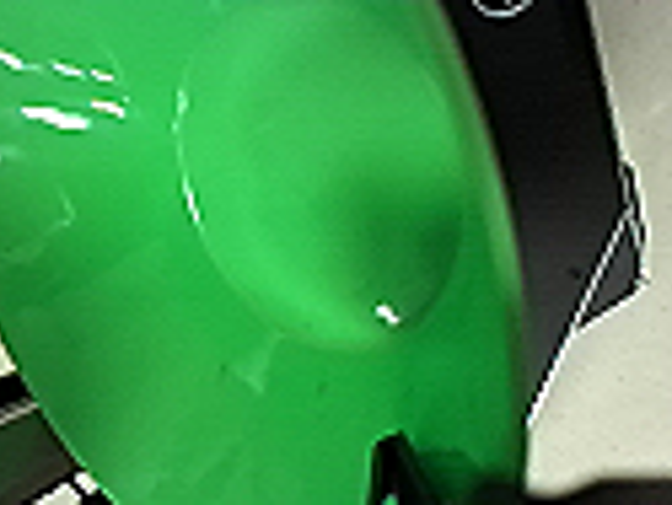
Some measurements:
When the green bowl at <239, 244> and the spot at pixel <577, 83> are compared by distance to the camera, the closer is the green bowl at <239, 244>.
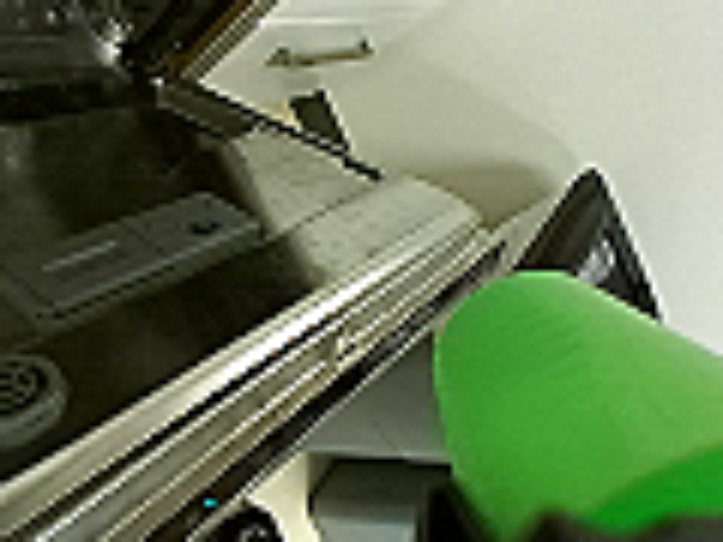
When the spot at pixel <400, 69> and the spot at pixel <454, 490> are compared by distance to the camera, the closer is the spot at pixel <454, 490>.
